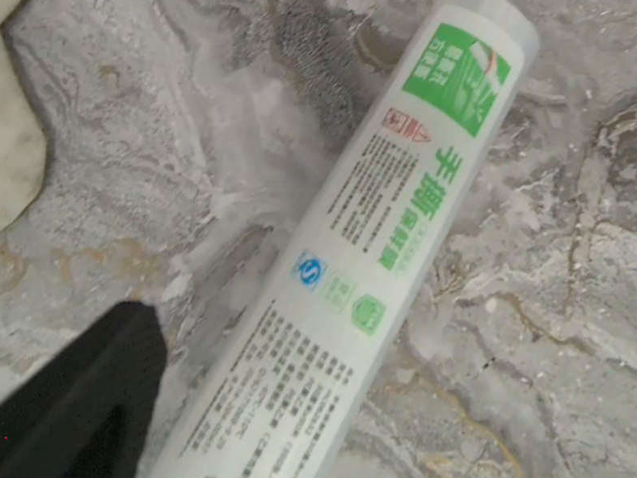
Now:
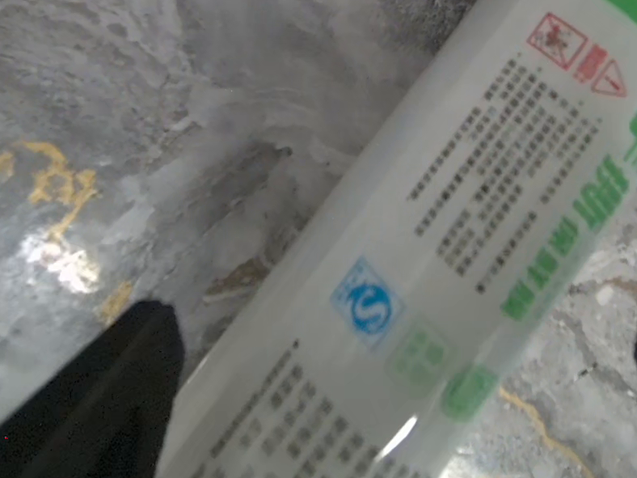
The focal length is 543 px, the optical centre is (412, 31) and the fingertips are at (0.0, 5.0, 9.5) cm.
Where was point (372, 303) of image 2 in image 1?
[310, 268]
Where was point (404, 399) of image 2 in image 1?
[331, 316]
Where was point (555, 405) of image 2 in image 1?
[469, 393]
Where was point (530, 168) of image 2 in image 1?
[385, 184]
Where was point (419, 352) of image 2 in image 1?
[336, 289]
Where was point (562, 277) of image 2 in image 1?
[414, 246]
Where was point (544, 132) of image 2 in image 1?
[391, 165]
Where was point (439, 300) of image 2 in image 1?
[344, 260]
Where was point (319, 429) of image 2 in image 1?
[286, 339]
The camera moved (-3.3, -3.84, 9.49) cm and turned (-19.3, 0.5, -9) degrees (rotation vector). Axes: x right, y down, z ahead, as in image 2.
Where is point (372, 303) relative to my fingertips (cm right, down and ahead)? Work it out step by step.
In image 1: (310, 268)
Lens distortion: small
With the camera's turn undone = (310, 268) rotated by (19.3, -0.5, 9) degrees = (294, 55)
Parallax in y = 55 - 303 = -248 px
Pixels from centre = 55 - 31 = 24 px
Depth = (focal length · move down - pixels from centre · move ahead) / parallax = (543 · (-3.84) - 24 · 9.49) / (-248) = (-2085.12 - 227.76) / (-248) = -2312.88 / (-248) = 9.3 cm
Right of the camera ≈ -0.7 cm
Down from the camera ≈ 4.4 cm
From the fingertips = (right, down, depth) - fingertips = (-0.7, 4.4, 9.3) - (0.0, 5.0, 9.5) = (-0.7, -0.6, -0.2) cm
Between the fingers? yes
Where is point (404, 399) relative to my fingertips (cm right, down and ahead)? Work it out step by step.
In image 1: (331, 316)
Lens distortion: small
With the camera's turn undone = (331, 316) rotated by (19.3, -0.5, 9) degrees = (309, 98)
Parallax in y = 98 - 399 = -301 px
Pixels from centre = 98 - 31 = 67 px
Depth = (focal length · move down - pixels from centre · move ahead) / parallax = (543 · (-3.84) - 67 · 9.49) / (-301) = (-2085.12 - 635.83) / (-301) = -2720.95 / (-301) = 9.0 cm
Right of the camera ≈ -0.1 cm
Down from the camera ≈ 5.8 cm
From the fingertips = (right, down, depth) - fingertips = (-0.1, 5.8, 9.0) - (0.0, 5.0, 9.5) = (-0.1, 0.8, -0.5) cm
Between the fingers? yes
